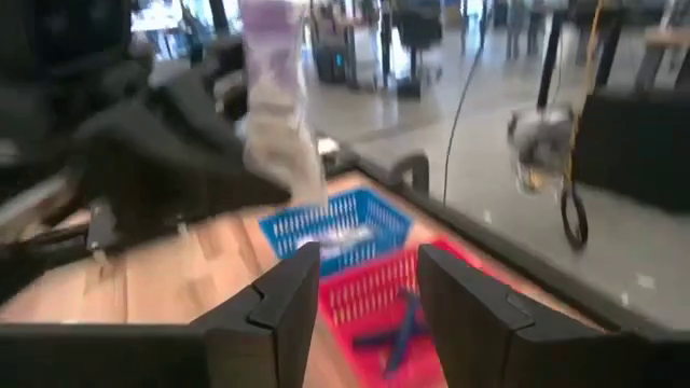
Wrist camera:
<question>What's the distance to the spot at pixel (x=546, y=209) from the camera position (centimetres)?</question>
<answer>I'd say 200.0 centimetres.</answer>
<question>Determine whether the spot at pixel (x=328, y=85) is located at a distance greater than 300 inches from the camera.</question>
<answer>No</answer>
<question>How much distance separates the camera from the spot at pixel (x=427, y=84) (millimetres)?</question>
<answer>Estimated at 4622 millimetres.</answer>
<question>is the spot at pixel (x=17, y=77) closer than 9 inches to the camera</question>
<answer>Yes</answer>
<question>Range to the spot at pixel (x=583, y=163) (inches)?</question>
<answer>Somewhere near 83.7 inches.</answer>
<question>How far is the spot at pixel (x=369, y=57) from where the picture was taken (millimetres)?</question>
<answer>It's 4663 millimetres away.</answer>
